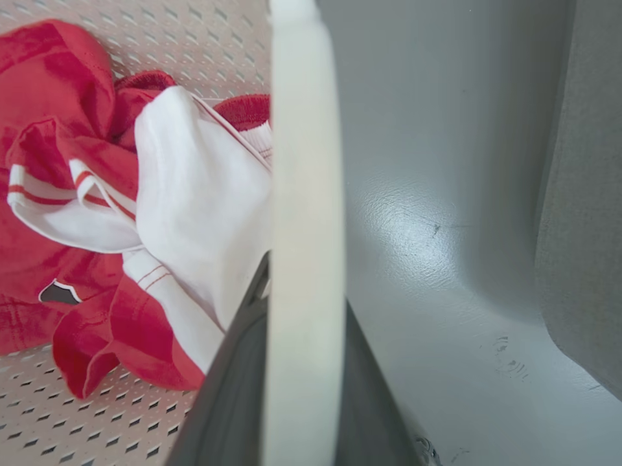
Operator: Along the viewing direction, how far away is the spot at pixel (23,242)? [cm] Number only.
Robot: 15.9
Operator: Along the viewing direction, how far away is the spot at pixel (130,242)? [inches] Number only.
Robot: 5.4
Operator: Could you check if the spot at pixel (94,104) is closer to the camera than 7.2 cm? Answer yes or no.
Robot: No
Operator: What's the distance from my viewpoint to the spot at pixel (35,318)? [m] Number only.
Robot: 0.180
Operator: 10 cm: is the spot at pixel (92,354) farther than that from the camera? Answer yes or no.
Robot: Yes
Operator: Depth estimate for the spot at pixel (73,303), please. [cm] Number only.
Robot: 16.9
